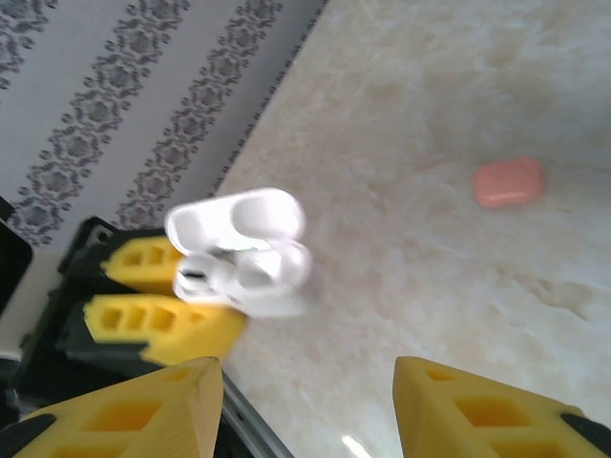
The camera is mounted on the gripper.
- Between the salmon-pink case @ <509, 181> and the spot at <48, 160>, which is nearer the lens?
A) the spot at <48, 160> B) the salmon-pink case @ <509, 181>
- B) the salmon-pink case @ <509, 181>
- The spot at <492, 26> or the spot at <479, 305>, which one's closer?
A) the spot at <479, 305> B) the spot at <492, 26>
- A) the spot at <479, 305>
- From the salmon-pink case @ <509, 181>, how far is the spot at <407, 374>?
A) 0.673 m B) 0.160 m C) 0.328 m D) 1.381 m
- C) 0.328 m
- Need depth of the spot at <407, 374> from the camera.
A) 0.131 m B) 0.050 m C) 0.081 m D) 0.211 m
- C) 0.081 m
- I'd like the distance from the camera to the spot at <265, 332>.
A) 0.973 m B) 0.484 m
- B) 0.484 m
